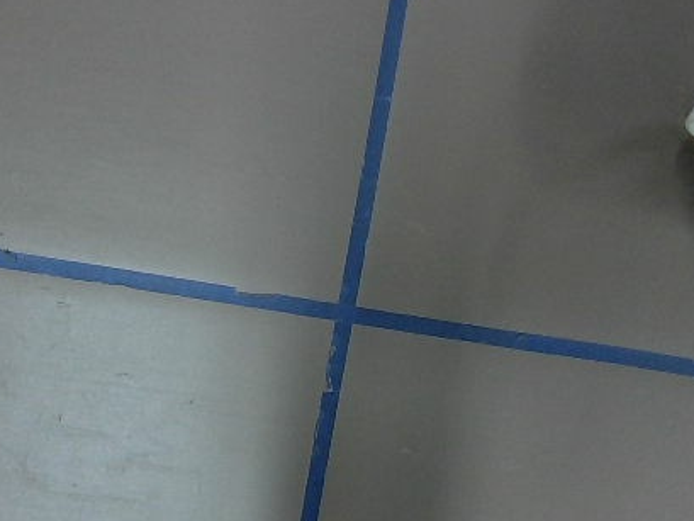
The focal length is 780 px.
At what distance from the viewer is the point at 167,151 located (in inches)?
16.86

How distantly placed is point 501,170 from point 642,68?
9.3 centimetres

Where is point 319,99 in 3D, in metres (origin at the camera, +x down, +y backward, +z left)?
(-0.087, -0.435, 0.015)

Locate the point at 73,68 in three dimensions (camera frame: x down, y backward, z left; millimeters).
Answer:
(-104, -421, 147)

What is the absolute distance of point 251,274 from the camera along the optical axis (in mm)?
436

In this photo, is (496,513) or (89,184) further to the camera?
(496,513)

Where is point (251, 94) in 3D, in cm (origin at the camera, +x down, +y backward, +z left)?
(-9.0, -43.1, 5.2)

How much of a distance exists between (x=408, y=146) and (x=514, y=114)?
0.06 meters

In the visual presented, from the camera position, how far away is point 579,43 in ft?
1.47

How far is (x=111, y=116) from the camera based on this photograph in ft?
1.39

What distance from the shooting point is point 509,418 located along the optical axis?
45.4cm

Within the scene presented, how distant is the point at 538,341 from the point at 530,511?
100 mm

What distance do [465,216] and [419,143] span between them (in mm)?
48

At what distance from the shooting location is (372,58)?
0.44 m

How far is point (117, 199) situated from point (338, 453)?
0.623 ft

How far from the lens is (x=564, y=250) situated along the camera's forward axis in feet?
1.49

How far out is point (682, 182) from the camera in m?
0.46

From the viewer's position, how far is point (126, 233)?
0.43 metres

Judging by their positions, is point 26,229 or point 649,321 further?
point 649,321

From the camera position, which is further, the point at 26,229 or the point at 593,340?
the point at 593,340

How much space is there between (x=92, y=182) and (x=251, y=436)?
0.17 meters
